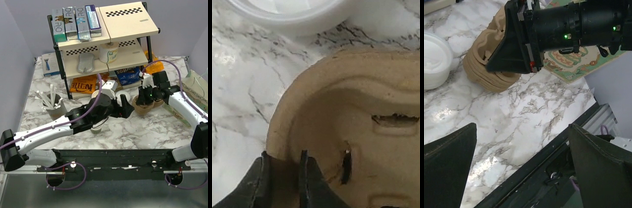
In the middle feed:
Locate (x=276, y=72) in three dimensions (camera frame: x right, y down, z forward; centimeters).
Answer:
(-2.7, -2.2, 26.8)

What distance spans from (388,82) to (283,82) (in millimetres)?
134

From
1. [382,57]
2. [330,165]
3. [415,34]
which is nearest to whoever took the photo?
[382,57]

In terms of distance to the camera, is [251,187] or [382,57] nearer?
[251,187]

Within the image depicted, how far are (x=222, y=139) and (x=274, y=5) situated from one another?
126 millimetres

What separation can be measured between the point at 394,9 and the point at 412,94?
0.368ft

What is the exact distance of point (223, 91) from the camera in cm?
28.1

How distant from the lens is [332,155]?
0.631 feet

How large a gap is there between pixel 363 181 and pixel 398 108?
0.054 m

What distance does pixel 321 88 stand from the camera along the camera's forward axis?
14.6 cm

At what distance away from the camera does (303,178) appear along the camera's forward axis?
11.7 centimetres

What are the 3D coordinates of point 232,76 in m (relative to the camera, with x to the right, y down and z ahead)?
(-0.060, -0.020, 0.278)

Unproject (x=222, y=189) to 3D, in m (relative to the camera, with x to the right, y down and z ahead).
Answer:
(-0.072, 0.066, 0.295)

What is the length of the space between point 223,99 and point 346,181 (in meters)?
0.126

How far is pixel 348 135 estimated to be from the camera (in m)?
0.192

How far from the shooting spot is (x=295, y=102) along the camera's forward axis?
144 millimetres

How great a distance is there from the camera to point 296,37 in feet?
0.856

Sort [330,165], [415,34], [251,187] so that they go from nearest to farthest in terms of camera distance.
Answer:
[251,187]
[330,165]
[415,34]

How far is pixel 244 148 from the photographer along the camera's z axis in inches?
11.19

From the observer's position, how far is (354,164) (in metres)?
0.197

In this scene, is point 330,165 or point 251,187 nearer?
point 251,187

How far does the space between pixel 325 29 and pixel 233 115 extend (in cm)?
10.2

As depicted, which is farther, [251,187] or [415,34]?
[415,34]
